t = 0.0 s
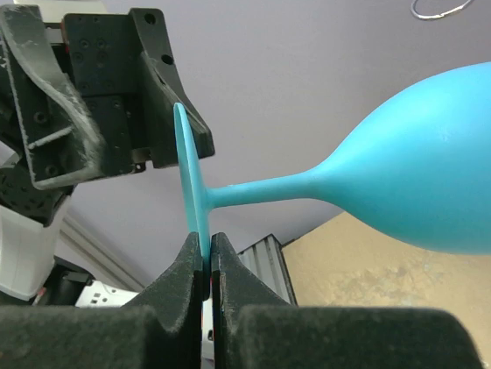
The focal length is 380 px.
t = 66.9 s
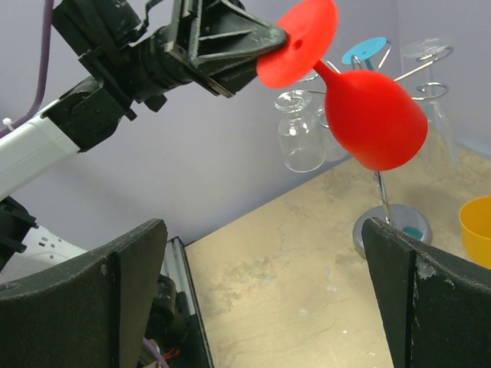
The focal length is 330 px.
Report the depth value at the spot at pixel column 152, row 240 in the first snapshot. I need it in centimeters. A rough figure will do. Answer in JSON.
{"answer_cm": 77}
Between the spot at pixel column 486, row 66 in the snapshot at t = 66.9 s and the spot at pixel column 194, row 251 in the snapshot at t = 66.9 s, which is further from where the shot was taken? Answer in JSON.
{"answer": "spot at pixel column 194, row 251 in the snapshot at t = 66.9 s"}
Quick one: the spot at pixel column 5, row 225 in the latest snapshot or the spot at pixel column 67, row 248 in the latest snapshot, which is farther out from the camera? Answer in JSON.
{"answer": "spot at pixel column 67, row 248 in the latest snapshot"}
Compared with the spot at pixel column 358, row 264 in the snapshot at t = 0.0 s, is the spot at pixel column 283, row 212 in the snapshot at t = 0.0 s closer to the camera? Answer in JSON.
{"answer": false}
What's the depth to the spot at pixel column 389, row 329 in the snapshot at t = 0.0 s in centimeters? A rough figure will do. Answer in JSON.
{"answer_cm": 3}
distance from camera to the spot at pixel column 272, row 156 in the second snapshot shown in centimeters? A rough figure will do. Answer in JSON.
{"answer_cm": 87}
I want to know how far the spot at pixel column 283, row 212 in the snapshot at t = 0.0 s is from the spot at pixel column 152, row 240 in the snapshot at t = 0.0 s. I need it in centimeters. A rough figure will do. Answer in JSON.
{"answer_cm": 27}
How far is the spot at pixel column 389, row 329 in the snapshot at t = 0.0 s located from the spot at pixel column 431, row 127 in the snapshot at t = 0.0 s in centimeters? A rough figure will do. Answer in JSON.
{"answer_cm": 12}
